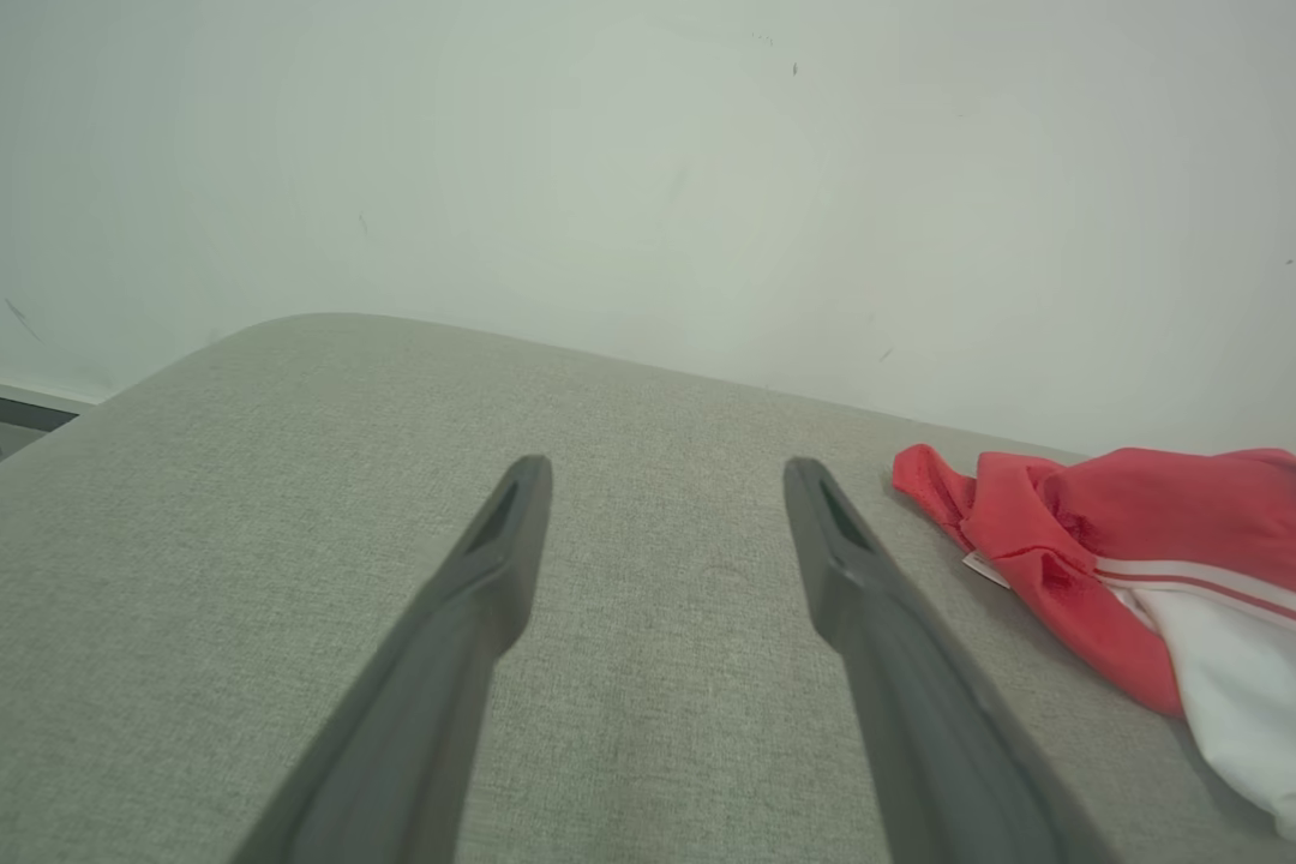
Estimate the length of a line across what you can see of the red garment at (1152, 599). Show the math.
Real span: about 11.4 cm
Endpoints: (1151, 707), (1155, 451)
Span in the image = sqrt((1155 - 1151)^2 + (707 - 451)^2) = 256 px
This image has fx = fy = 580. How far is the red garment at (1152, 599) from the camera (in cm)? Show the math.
Distance from the camera = focal length * real span / span in the image = 580 * 11.4 / 256 = 25.8 cm
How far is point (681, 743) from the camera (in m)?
0.198
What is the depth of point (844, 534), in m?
0.088
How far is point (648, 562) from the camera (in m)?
0.261
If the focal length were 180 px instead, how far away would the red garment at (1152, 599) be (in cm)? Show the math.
Distance from the camera = focal length * real span / span in the image = 180 * 11.4 / 256 = 8.0 cm
